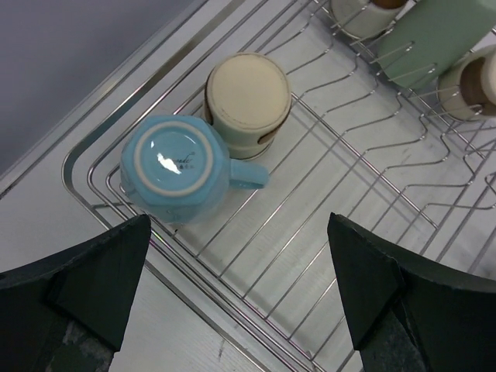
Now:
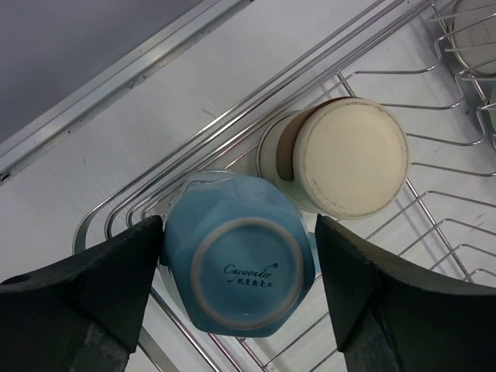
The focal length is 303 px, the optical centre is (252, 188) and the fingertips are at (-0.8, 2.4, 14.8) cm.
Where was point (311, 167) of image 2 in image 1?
[218, 100]
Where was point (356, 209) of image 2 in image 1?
[258, 124]
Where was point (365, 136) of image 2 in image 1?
[252, 74]
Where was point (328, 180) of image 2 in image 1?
[232, 107]
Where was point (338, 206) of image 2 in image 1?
[243, 123]
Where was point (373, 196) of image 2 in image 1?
[269, 113]
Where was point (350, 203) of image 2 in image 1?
[252, 120]
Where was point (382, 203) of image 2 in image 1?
[277, 116]
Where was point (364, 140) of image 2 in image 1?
[252, 77]
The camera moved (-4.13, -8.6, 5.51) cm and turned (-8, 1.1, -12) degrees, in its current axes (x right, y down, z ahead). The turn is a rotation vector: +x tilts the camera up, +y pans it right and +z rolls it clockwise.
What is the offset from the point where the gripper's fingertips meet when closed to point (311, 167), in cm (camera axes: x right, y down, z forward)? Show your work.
Same point in image 1: (218, 100)
Lens distortion: small
Without the rotation = (218, 100) rotated by (8, -1.1, 12) degrees = (235, 46)
Shift in y = 46 − 167 = -121 px
Pixels from centre = 46 − 188 = -142 px
Depth = (focal length × move down − pixels from centre × move ahead) / shift = (303 × (-8.6) − (-142) × 5.51) / (-121) = (-2605.8 − (-782.42)) / (-121) = -1823.38 / (-121) = 15.1 cm
Right of the camera = (x − centre x) × depth / focal length = (311 − 252) × 15.1 / 303 = 2.9 cm
Down from the camera = (y − centre y) × depth / focal length = (167 − 188) × 15.1 / 303 = -1.0 cm
Offset = (right, down, depth) − fingertips = (2.9, -1.0, 15.1) − (-0.8, 2.4, 14.8) = (3.7, -3.4, 0.3) cm
Would the fingertips close on that exact spot? no
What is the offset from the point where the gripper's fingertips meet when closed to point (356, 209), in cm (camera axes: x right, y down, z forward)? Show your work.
Same point in image 1: (258, 124)
Lens distortion: small
Without the rotation = (258, 124) rotated by (8, -1.1, 12) degrees = (271, 81)
Shift in y = 81 − 209 = -128 px
Pixels from centre = 81 − 188 = -107 px
Depth = (focal length × move down − pixels from centre × move ahead) / shift = (303 × (-8.6) − (-107) × 5.51) / (-128) = (-2605.8 − (-589.57)) / (-128) = -2016.23 / (-128) = 15.8 cm
Right of the camera = (x − centre x) × depth / focal length = (356 − 252) × 15.8 / 303 = 5.4 cm
Down from the camera = (y − centre y) × depth / focal length = (209 − 188) × 15.8 / 303 = 1.1 cm
Offset = (right, down, depth) − fingertips = (5.4, 1.1, 15.8) − (-0.8, 2.4, 14.8) = (6.2, -1.3, 1.0) cm
Would the fingertips close on that exact spot? no
